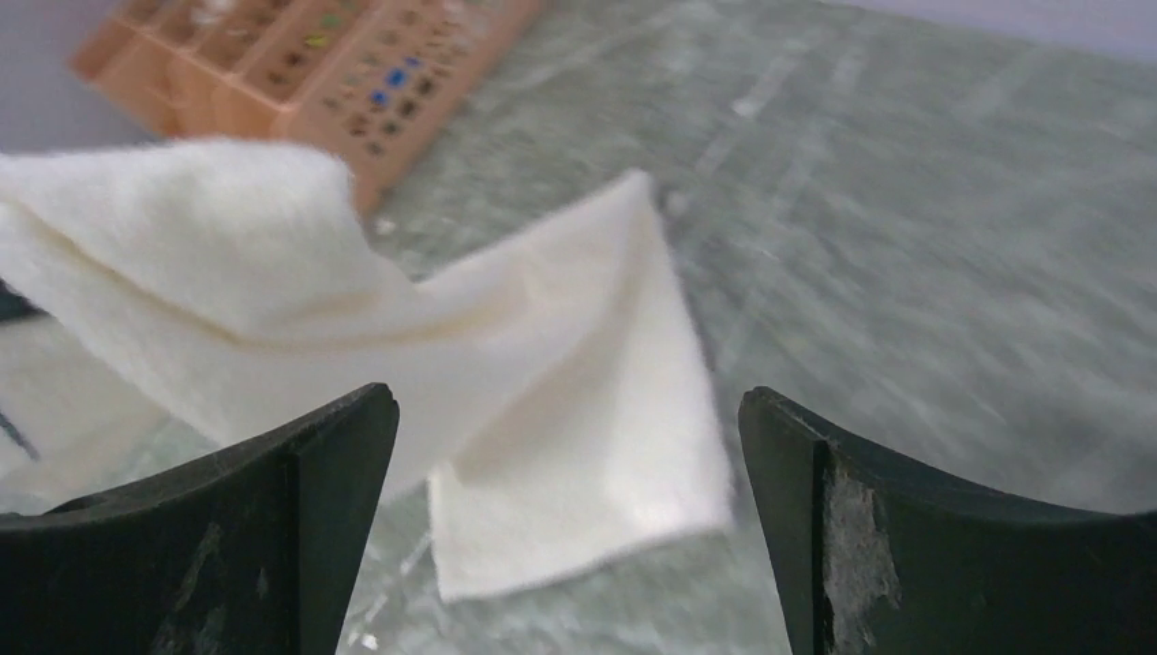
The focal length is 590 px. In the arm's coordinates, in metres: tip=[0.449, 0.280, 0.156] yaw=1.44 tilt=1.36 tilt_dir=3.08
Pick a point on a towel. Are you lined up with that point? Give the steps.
Towel: at (186, 249)
Going straight down, the gripper lands at: (679, 502)
Offset right in the picture: about -0.089 m
Offset up in the picture: about 0.036 m
Picture right, in the arm's axes = (cos(yaw), sin(yaw)) = (cos(1.44), sin(1.44)) = (0.130, 0.991)
Picture up, in the arm's axes = (-sin(yaw), cos(yaw)) = (-0.991, 0.130)
Move = offset right * picture right + offset up * picture up = -0.089 * (0.130, 0.991) + 0.036 * (-0.991, 0.130) = (-0.047, -0.084) m
New position = tip + move = (0.449, 0.280) + (-0.047, -0.084) = (0.402, 0.196) m
Distance to move = sqrt((-0.047)^2 + (-0.084)^2) = 0.096 m
Lined up (within 0.02 m)? 0.096 >= 0.02, so no
